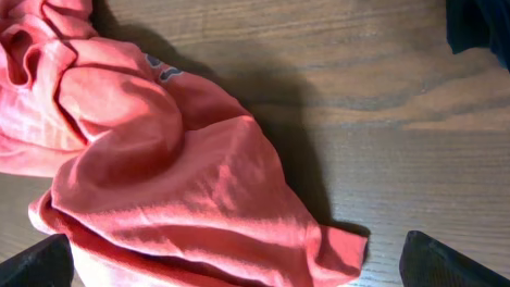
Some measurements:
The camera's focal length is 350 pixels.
Which way to the shirt at (x=139, y=178) from the tool tip, left or right? Use a full sentence.
To line up with the shirt at (x=139, y=178), the gripper must shift left.
What's the approach-axis offset to the shirt at (x=139, y=178) from the fingertips? Use a full sentence.
Moving straight along its axis, the tool tip reaches the level of the shirt at (x=139, y=178) after 5.5 inches.
